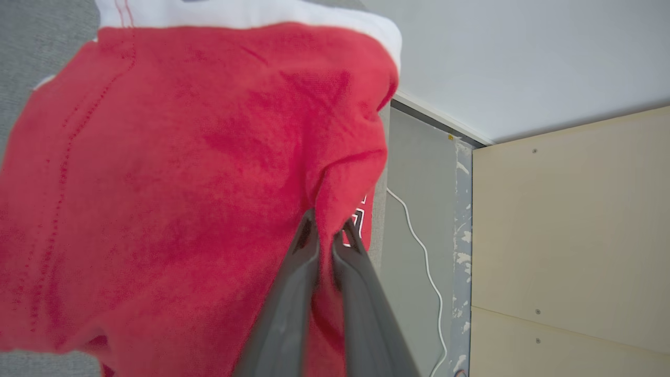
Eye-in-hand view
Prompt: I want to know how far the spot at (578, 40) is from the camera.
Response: 0.439 m

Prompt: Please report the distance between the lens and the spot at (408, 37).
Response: 0.489 m

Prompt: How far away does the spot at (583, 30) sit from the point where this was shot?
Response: 0.418 m

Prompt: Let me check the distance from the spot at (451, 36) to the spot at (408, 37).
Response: 0.082 m

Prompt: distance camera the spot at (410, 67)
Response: 0.568 m

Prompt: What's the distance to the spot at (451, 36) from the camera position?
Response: 0.475 m

